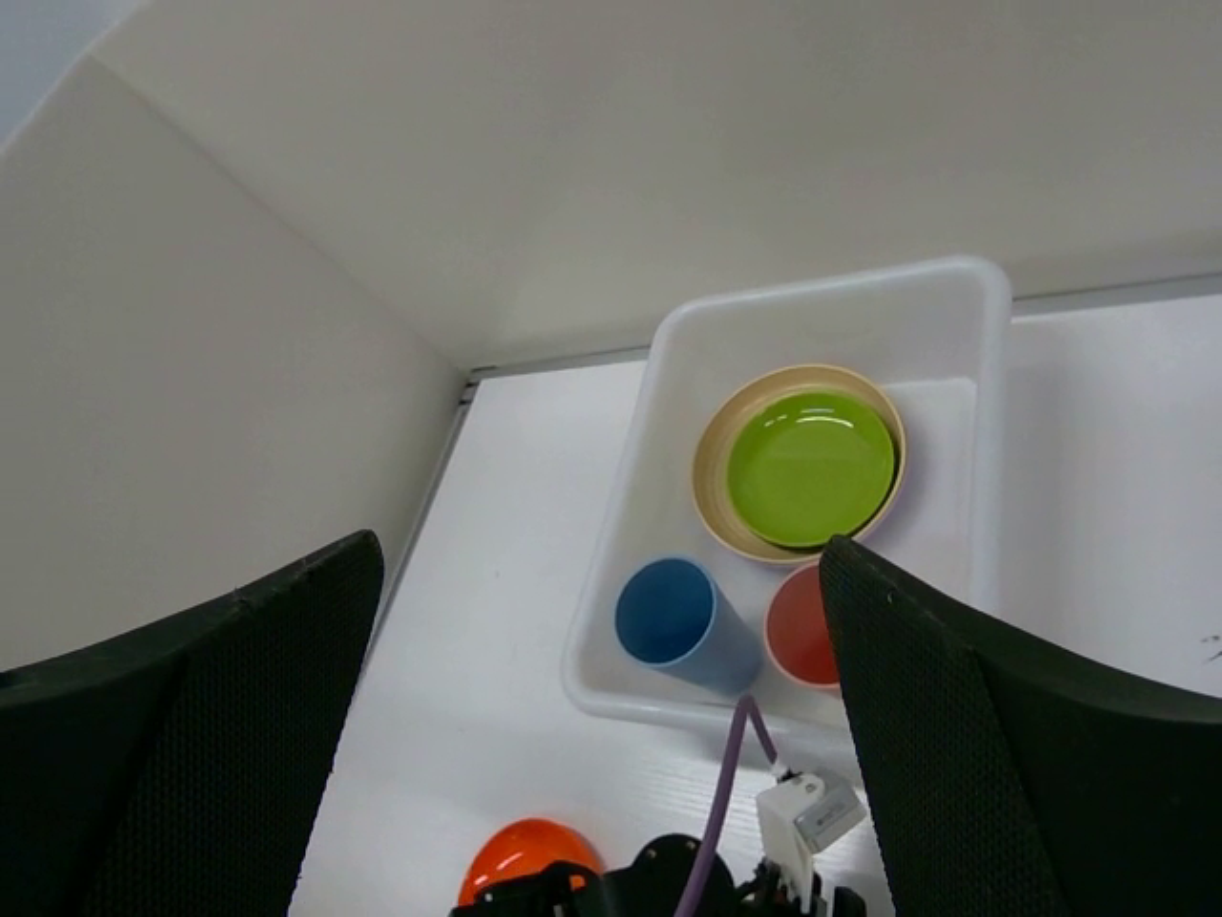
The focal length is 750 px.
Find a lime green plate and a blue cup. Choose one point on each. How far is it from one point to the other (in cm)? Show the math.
Lime green plate: at (812, 459), depth ≈ 67.7 cm
Blue cup: at (680, 629), depth ≈ 61.0 cm
Difference in the image plane ≈ 18.5 cm
Depth difference = 67.7 - 61.0 = 6.7 cm
Total distance = sqrt(difference in the image plane^2 + depth difference^2) = sqrt(18.5^2 + 6.7^2) = 19.7 cm
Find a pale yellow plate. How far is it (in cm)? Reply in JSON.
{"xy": [816, 377], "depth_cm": 70.6}
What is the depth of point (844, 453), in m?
0.663
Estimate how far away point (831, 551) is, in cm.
14.1
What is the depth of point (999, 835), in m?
0.077
